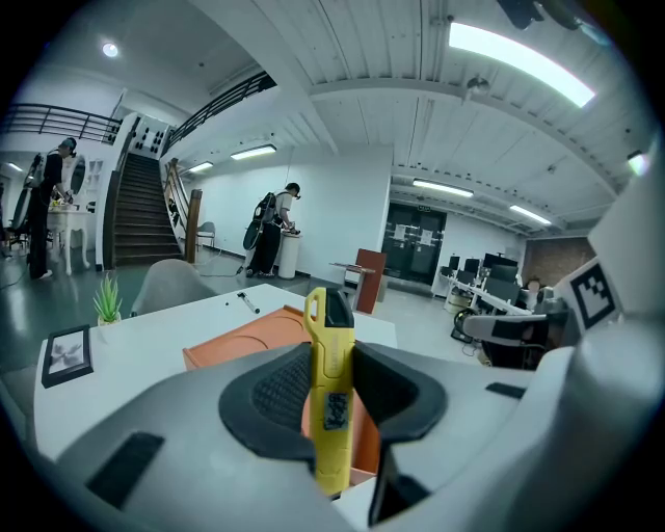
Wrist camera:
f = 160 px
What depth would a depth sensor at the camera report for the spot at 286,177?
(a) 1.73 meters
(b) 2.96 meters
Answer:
b
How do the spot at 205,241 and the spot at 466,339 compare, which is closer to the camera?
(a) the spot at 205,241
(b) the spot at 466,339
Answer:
b
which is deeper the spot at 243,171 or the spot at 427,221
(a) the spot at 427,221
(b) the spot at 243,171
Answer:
a
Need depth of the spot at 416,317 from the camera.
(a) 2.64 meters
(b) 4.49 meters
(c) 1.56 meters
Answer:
a
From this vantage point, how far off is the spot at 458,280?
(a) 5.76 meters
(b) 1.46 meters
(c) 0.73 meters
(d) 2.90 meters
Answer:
d
